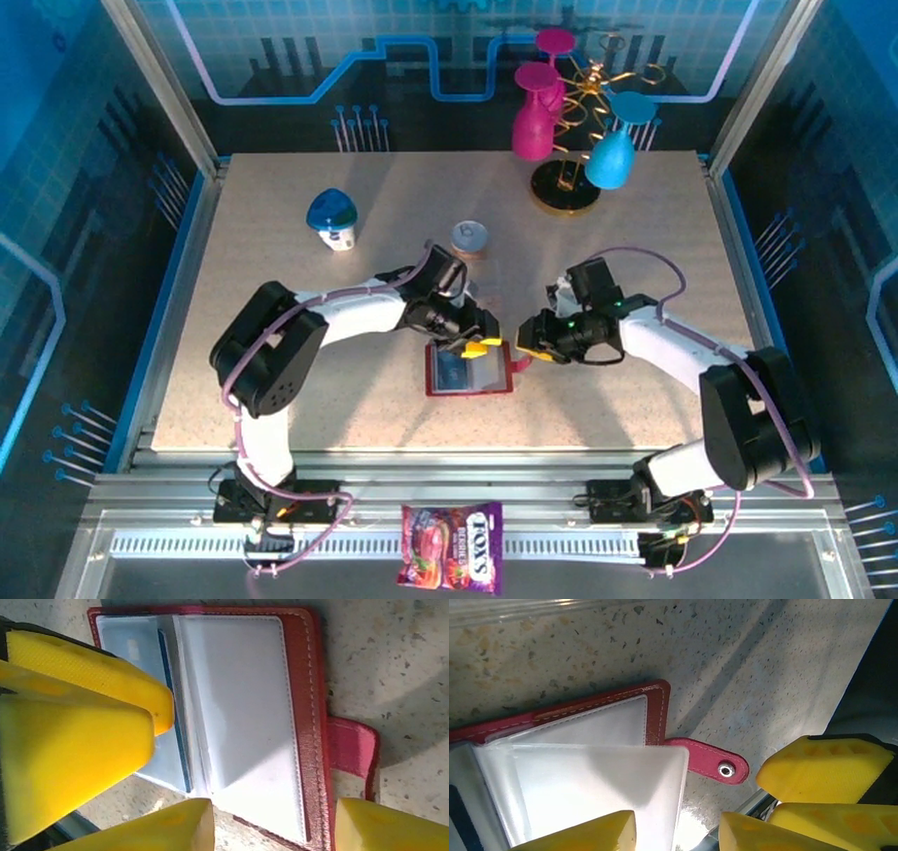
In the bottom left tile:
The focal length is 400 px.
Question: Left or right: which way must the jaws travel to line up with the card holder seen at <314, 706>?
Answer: Right

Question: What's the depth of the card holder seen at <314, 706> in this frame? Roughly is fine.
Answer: Approx. 0.14 m

